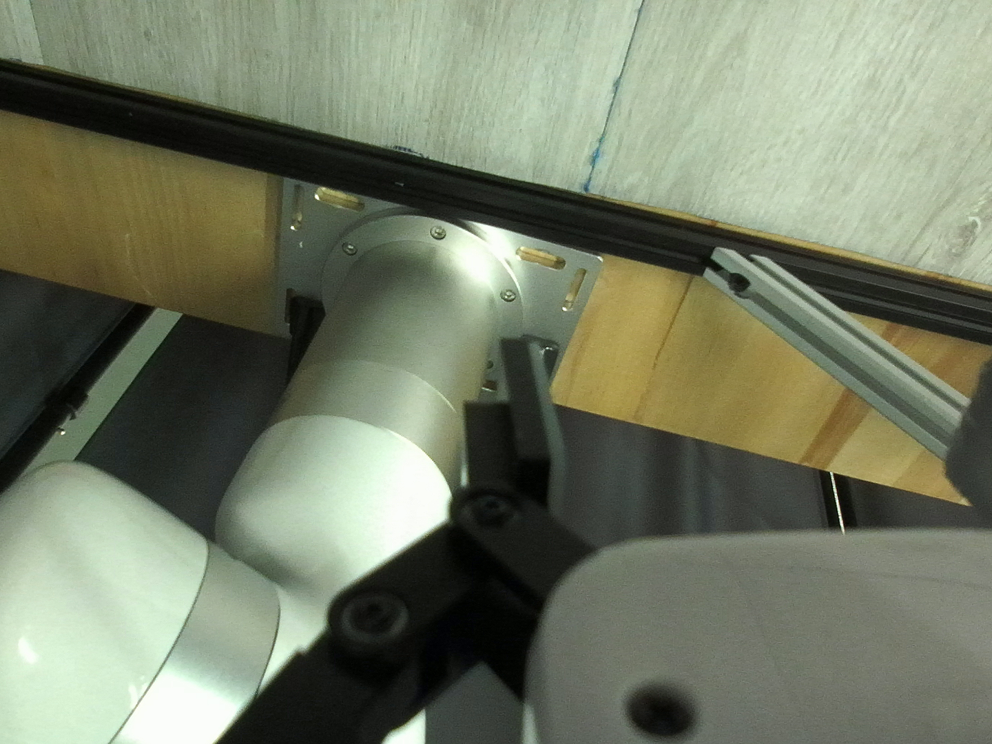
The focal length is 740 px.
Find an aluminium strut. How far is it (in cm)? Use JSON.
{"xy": [836, 346], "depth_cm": 33.9}
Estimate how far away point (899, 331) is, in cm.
40.0
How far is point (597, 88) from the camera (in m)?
0.358
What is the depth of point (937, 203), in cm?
36.0
